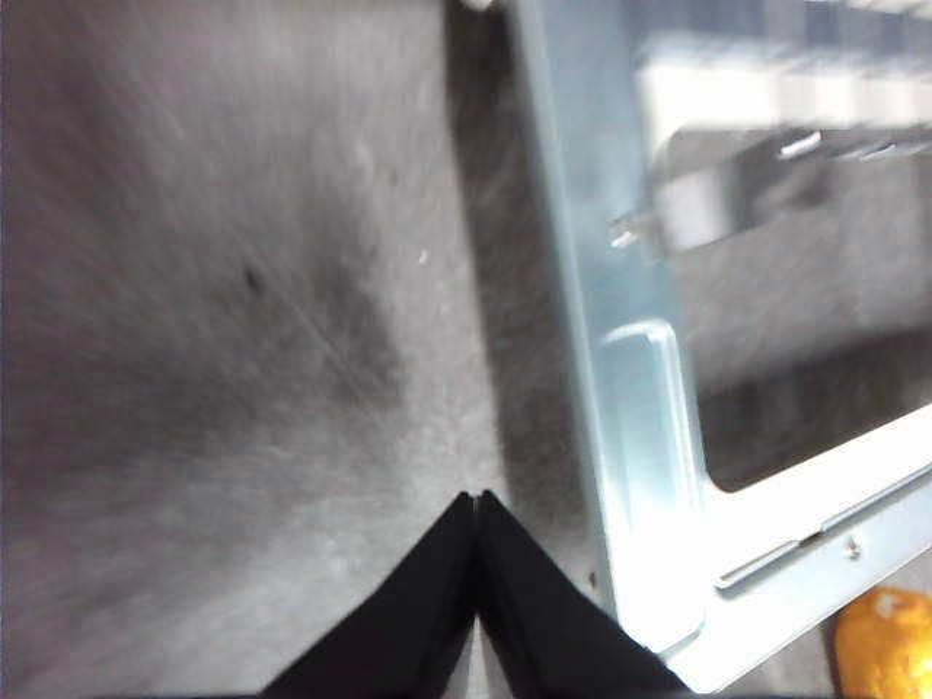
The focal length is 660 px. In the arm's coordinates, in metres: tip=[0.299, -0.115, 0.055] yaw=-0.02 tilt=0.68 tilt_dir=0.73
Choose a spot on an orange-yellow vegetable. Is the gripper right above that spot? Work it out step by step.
Orange-yellow vegetable: pixel (886, 641)
Spot straight below the gripper: (401, 489)
Gap right in the picture ~ 0.178 m
Gap up in the picture ~ -0.062 m
Picture right, in the arm's axes = (cos(yaw), sin(yaw)) = (cos(-0.02), sin(-0.02)) = (1.000, -0.020)
Picture up, in the arm's axes = (-sin(yaw), cos(yaw)) = (0.020, 1.000)
Move = gap right * picture right + gap up * picture up = 0.178 * (1.000, -0.020) + (-0.062) * (0.020, 1.000) = (0.177, -0.066) m
Goal = tip + move = (0.299, -0.115) + (0.177, -0.066) = (0.476, -0.181) m
Distance to move = sqrt(0.177**2 + (-0.066)**2) = 0.189 m
Lined up (within 0.02 m)? 0.189 >= 0.02, so no
